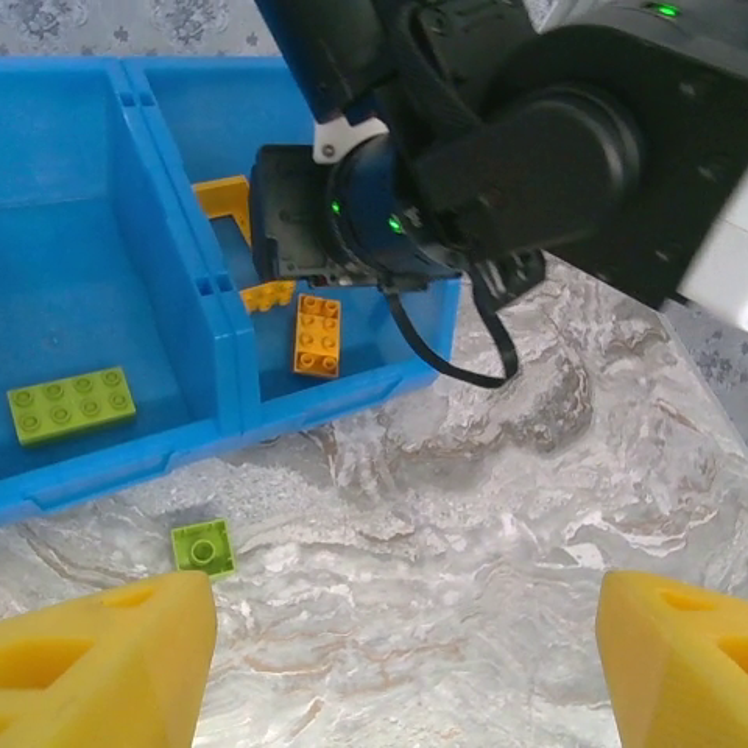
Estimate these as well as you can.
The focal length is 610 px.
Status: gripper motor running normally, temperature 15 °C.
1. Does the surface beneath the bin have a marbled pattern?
Yes, it does.
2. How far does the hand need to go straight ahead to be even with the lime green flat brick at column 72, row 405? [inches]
9.6
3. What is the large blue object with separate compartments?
A plastic storage bin.
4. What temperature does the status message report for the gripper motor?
The reported gripper motor temperature is 15 °C.
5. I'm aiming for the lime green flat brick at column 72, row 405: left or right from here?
left
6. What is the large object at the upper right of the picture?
It is a black robotic arm with small green lights.
